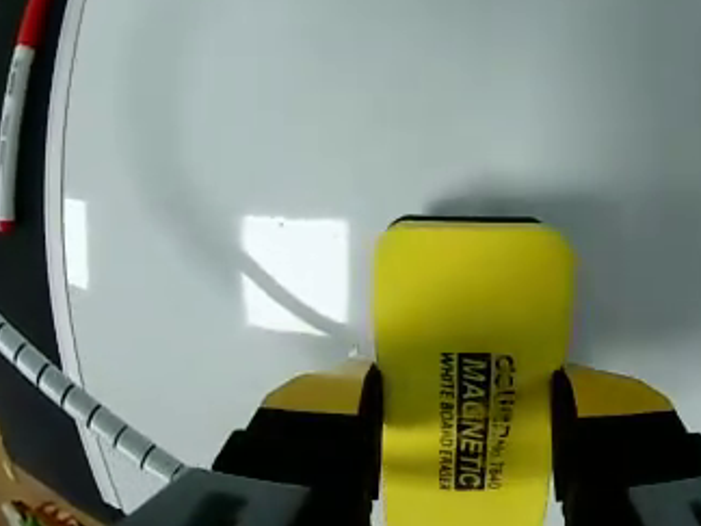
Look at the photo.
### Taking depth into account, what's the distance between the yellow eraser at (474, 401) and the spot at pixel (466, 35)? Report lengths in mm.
It comes to 113 mm.

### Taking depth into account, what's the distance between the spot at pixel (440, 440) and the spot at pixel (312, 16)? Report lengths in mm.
It comes to 143 mm.

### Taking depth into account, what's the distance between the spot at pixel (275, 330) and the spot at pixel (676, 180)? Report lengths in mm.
It comes to 153 mm.

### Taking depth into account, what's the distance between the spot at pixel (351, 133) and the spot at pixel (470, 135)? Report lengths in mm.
It comes to 40 mm.

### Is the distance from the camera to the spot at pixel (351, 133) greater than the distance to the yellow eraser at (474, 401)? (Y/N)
Y

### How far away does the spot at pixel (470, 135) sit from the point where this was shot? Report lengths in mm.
Estimated at 139 mm.

